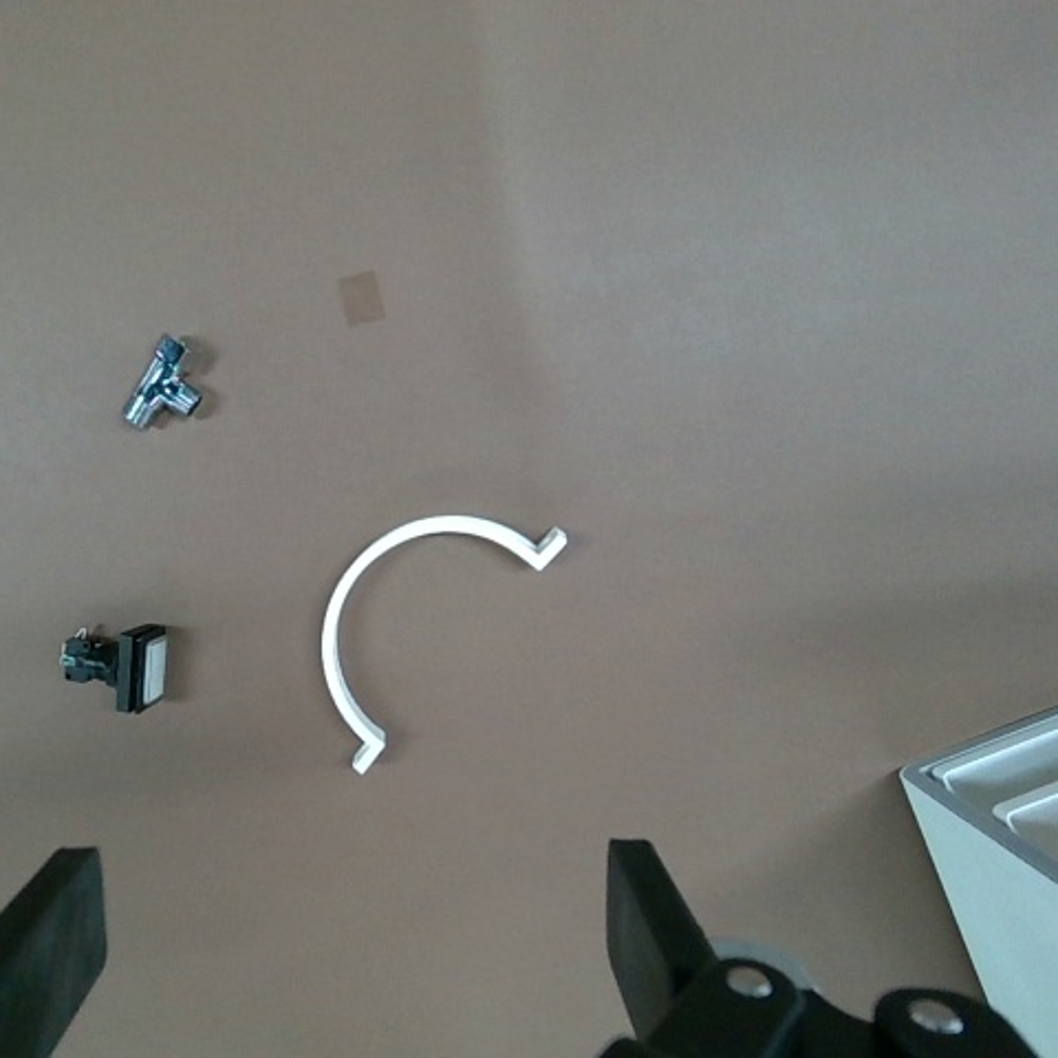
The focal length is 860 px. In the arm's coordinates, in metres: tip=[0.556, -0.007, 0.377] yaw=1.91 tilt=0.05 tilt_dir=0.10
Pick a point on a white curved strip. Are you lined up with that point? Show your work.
White curved strip: pixel (541, 552)
Going straight down, the gripper lands at: (403, 555)
Error right in the image ≈ 0.086 m
Error up in the image ≈ 0.003 m
Image right, in the arm's axes = (cos(yaw), sin(yaw)) = (cos(1.91), sin(1.91)) = (-0.333, 0.943)
Image up, in the arm's axes = (-sin(yaw), cos(yaw)) = (-0.943, -0.333)
Move = error right * image right + error up * image up = 0.086 * (-0.333, 0.943) + 0.003 * (-0.943, -0.333) = (-0.031, 0.080) m
Target = tip + move = (0.556, -0.007) + (-0.031, 0.080) = (0.525, 0.073) m
Distance to move = sqrt((-0.031)^2 + 0.080^2) = 0.086 m
Lined up (within 0.02 m)? 0.086 >= 0.02, so no
